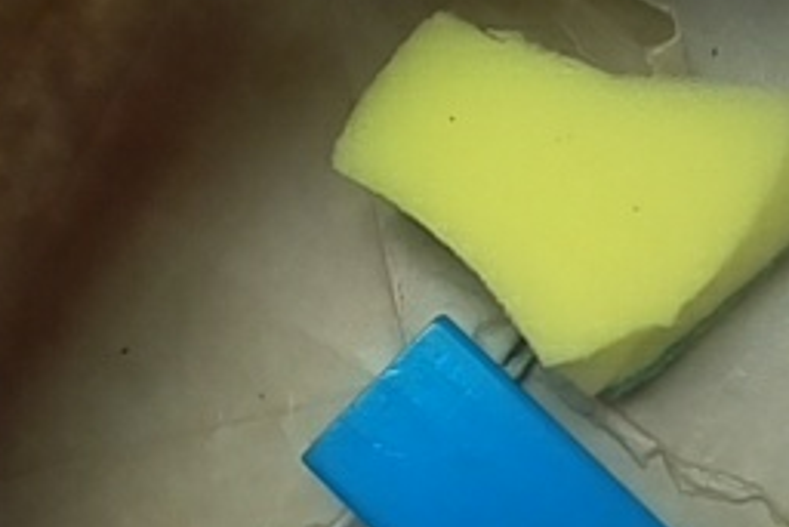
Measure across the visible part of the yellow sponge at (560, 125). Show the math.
Actual size ≈ 5.4 cm
Endpoints: (440, 12), (739, 293)
Apparent size = √((739 - 440)² + (293 - 12)²) = 410 px
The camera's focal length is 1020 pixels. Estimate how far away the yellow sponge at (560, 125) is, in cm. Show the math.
Depth = focal length × actual size / apparent size = 1020 × 5.4 / 410 = 13.4 cm
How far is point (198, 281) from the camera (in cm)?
17.8
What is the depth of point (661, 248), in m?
0.126
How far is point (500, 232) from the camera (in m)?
0.131
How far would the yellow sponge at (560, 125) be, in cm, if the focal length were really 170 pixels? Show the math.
Depth = focal length × actual size / apparent size = 170 × 5.4 / 410 = 2.2 cm
